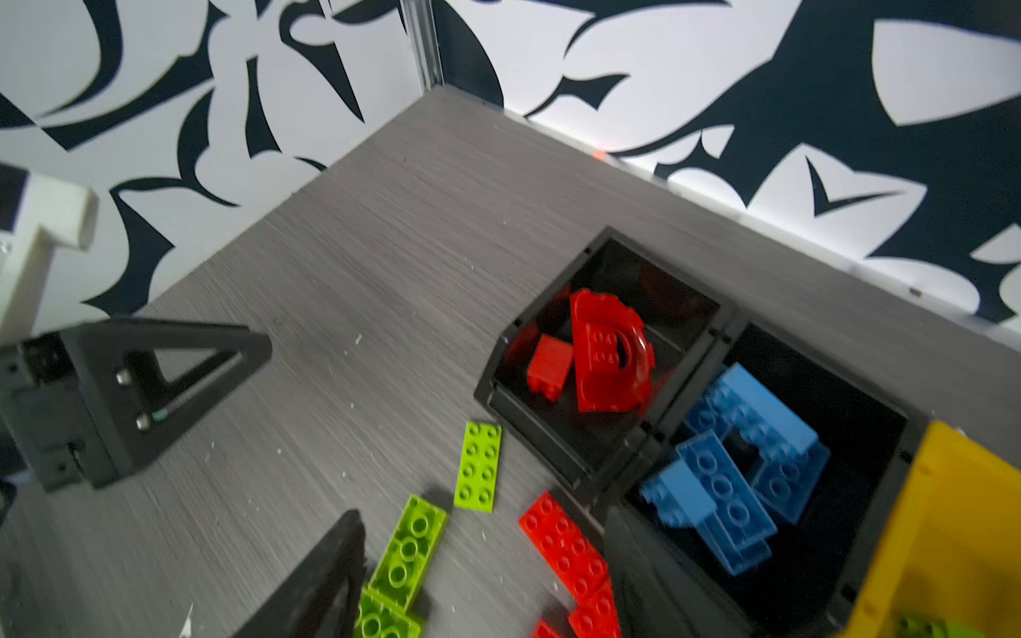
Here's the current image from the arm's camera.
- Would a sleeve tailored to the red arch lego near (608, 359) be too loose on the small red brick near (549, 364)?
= yes
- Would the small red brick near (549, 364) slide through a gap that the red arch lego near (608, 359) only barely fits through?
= yes
